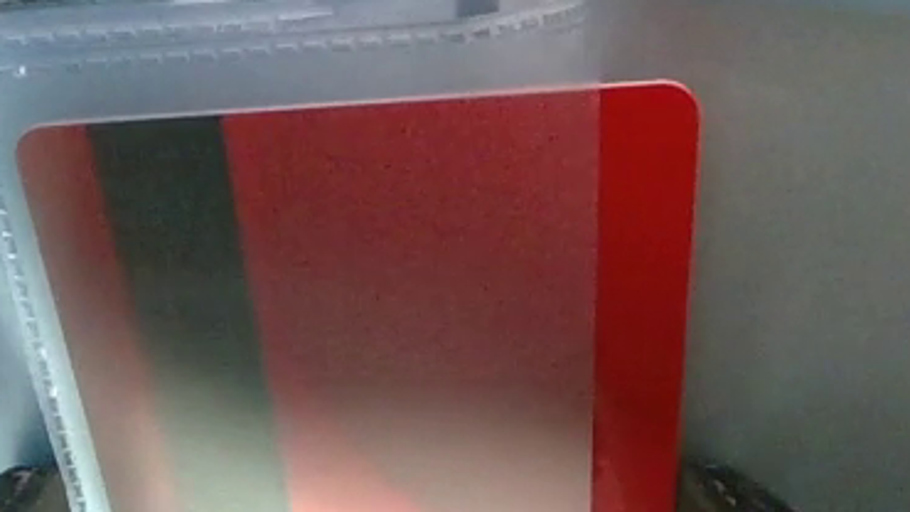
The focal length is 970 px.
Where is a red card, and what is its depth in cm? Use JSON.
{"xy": [375, 336], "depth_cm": 8.4}
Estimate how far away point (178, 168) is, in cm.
7.8
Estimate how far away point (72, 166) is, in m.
0.078
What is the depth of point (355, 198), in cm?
7.9
